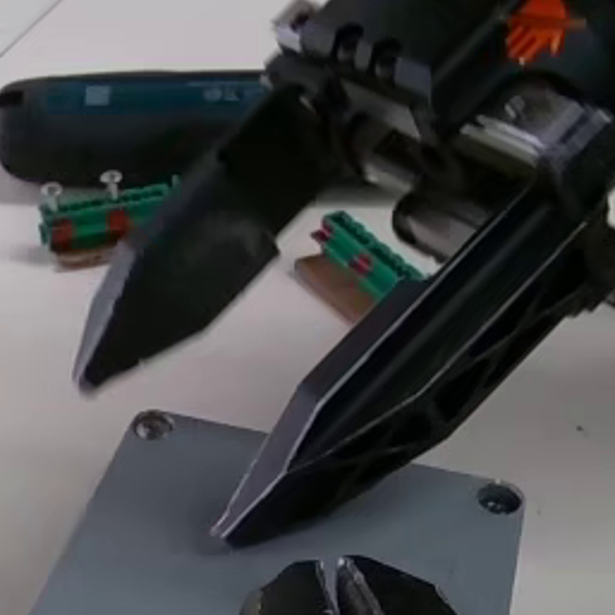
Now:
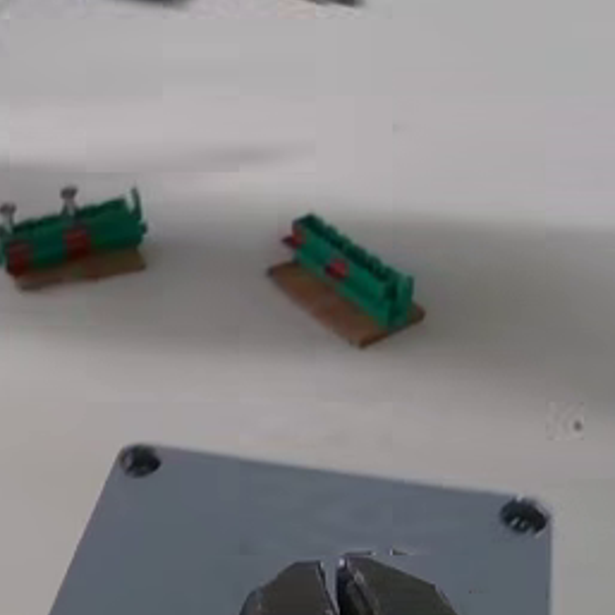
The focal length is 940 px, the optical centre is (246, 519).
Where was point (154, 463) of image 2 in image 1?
[167, 428]
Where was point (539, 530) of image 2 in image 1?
[512, 511]
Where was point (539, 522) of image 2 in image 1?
[513, 505]
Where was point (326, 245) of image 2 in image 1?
[353, 241]
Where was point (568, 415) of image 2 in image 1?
[566, 415]
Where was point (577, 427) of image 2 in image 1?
[574, 427]
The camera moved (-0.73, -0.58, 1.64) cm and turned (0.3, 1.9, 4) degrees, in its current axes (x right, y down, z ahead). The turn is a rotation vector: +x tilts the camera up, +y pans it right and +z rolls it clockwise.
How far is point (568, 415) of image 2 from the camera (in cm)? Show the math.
Match in image 1: (566, 415)
Lens distortion: small
With the camera's turn undone = (566, 415) rotated by (-0.3, -1.9, -4) degrees = (524, 400)
Parallax in x = 524 - 568 = -44 px
Pixels from centre = 524 - 246 = 278 px
Depth = (focal length · move right - pixels from centre · move ahead) / parallax = (940 · (-0.73) - 278 · 1.64) / (-44) = (-686.2 - 455.92) / (-44) = -1142.12 / (-44) = 26.0 cm
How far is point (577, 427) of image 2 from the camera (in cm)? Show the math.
Match in image 1: (574, 427)
Lens distortion: small
With the camera's turn undone = (574, 427) rotated by (-0.3, -1.9, -4) degrees = (532, 412)
Parallax in x = 532 - 577 = -45 px
Pixels from centre = 532 - 246 = 286 px
Depth = (focal length · move right - pixels from centre · move ahead) / parallax = (940 · (-0.73) - 286 · 1.64) / (-45) = (-686.2 - 469.04) / (-45) = -1155.24 / (-45) = 25.7 cm
